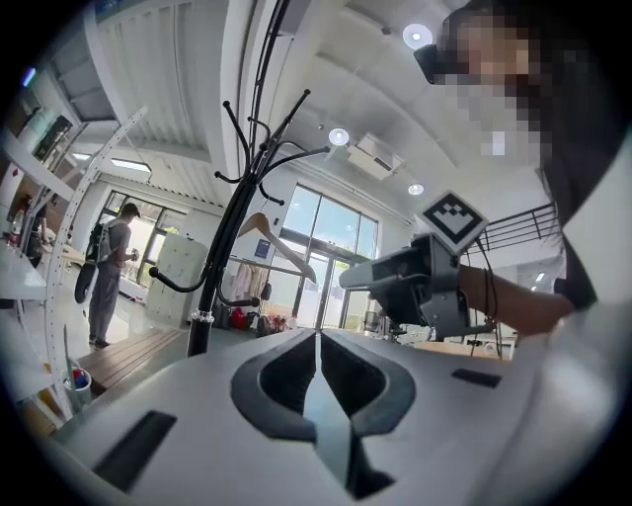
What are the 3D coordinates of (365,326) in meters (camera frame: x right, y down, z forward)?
(1.538, 2.372, 4.433)

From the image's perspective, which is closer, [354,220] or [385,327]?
[385,327]

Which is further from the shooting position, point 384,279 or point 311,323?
point 311,323

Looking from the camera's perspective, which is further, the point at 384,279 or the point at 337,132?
the point at 337,132

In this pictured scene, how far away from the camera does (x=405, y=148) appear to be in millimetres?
3616

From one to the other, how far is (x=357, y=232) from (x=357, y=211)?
31.98 inches

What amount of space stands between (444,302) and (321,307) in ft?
14.193

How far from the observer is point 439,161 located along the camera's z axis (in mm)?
3561

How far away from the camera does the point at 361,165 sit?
162.76 inches

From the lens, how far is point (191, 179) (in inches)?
91.70

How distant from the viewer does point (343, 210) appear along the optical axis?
5.095 metres

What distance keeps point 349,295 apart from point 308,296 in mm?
1374

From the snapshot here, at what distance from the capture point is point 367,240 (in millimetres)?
5269

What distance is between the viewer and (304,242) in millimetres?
4270

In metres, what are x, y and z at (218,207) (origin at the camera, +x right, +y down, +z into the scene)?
(-2.510, -1.175, 3.261)

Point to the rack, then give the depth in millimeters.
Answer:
[219,257], 321 millimeters

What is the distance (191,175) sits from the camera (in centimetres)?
220.6

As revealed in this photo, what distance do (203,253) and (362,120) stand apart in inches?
207.85
